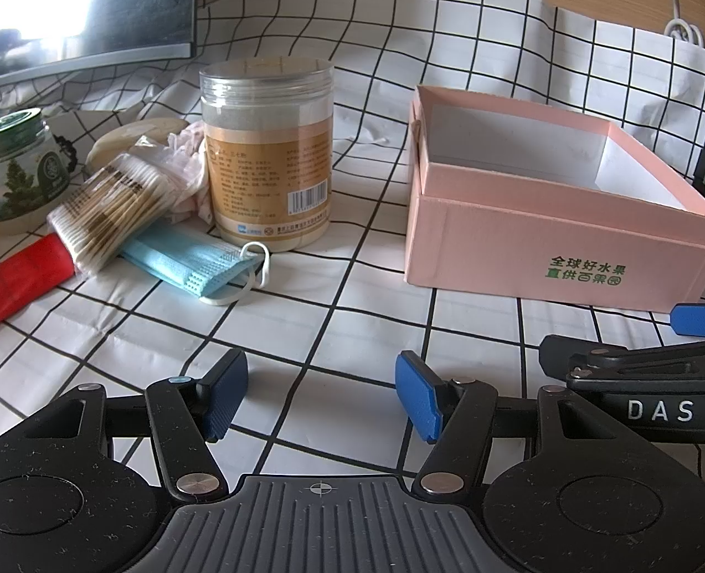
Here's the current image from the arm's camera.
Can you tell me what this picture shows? A black gripper with blue-tipped fingers faces a table with a white checked covering, holding a pink box, a clear-topped canister, a blue face mask, a pack of cotton swabs and a few other items.
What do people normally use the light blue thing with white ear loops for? It is a face mask, worn over the nose and mouth to help block germs and dust.
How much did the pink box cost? I can't tell the pink box's price from the photo.
From the camera's point of view, is the red packet at pixel (7, 287) more than 4 in away? Reply YES or NO. YES
Please report the distance between the lens and the orange label at pixel (268, 157). 7.8 in
Given 4 in, is the spot at (487, 334) nearer the camera than that? Reply YES or NO. NO
